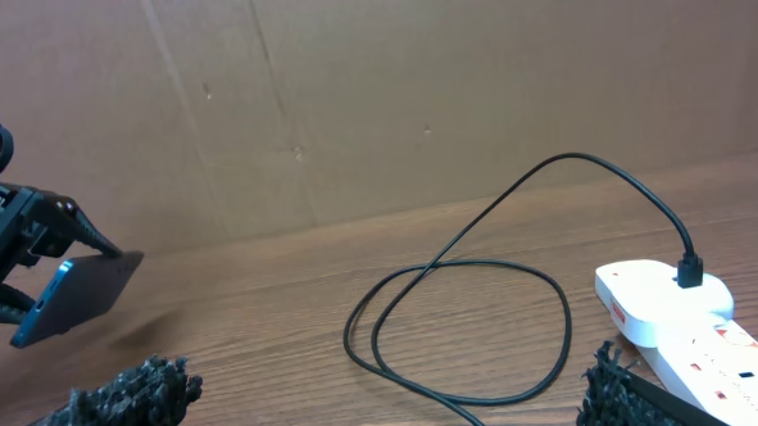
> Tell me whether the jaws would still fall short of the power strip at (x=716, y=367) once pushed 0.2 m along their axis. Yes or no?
No
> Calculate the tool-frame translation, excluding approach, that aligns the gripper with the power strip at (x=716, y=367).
Right 0.205 m, then down 0.115 m
